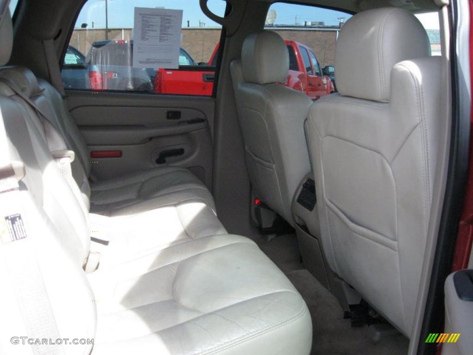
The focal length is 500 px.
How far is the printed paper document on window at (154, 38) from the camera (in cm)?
268.8
